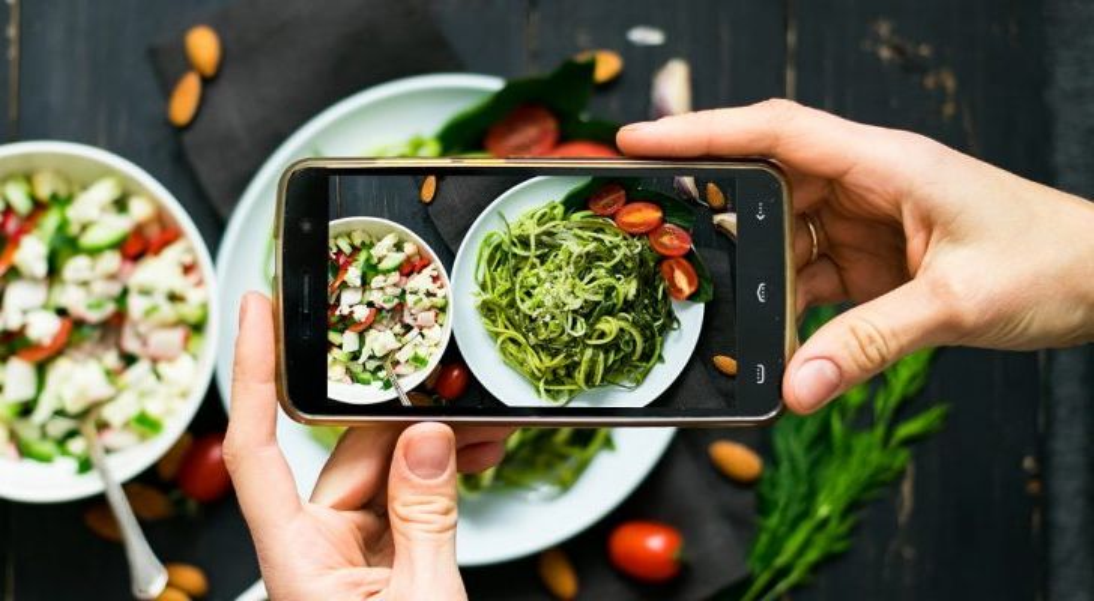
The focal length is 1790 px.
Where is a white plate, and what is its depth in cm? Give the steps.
Pixel: (248, 272)
Endpoints: (298, 132), (555, 543)
Span in the image = sqrt((555 - 298)**2 + (543 - 132)**2) = 485 px
Actual span ~ 24.5 cm
Depth = focal length * actual span / span in the image = 1790 * 24.5 / 485 = 90.4 cm
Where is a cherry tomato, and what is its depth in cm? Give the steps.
Pixel: (646, 550)
Endpoints: (607, 541), (679, 558)
Span in the image = sqrt((679 - 607)**2 + (558 - 541)**2) = 74 px
Actual span ~ 3.8 cm
Depth = focal length * actual span / span in the image = 1790 * 3.8 / 74 = 91.9 cm
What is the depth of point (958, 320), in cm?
77.5
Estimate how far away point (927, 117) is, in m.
0.968
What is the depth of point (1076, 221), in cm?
80.4
